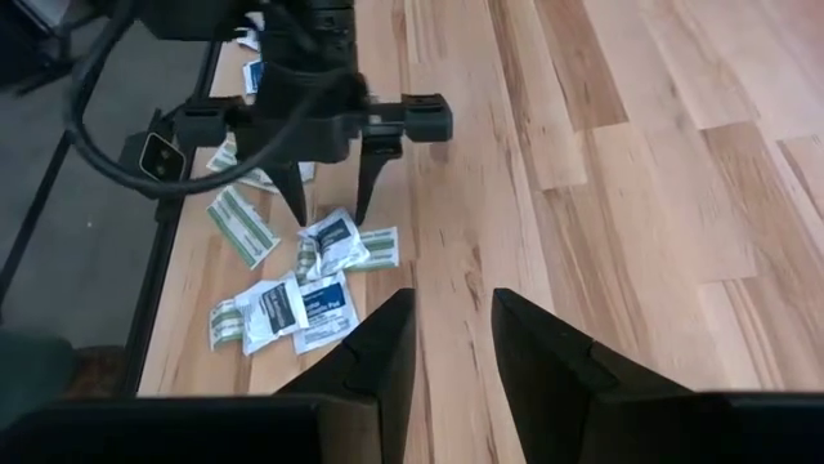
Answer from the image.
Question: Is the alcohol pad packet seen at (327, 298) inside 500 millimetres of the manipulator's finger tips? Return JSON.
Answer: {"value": true}

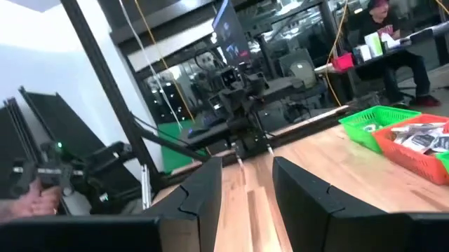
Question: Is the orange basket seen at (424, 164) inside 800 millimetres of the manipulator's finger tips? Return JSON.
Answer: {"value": true}

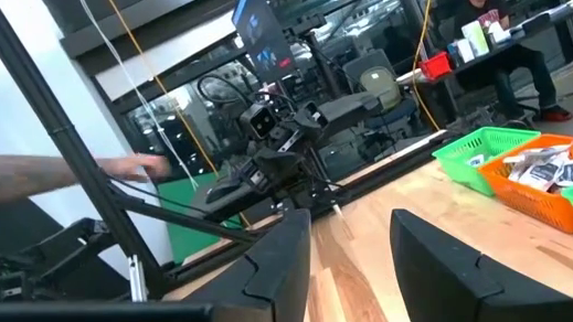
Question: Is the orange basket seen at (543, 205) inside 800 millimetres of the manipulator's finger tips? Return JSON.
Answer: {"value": true}

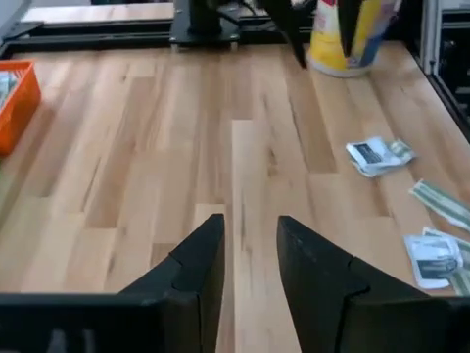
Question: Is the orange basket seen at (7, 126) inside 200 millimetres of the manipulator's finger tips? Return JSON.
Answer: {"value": false}

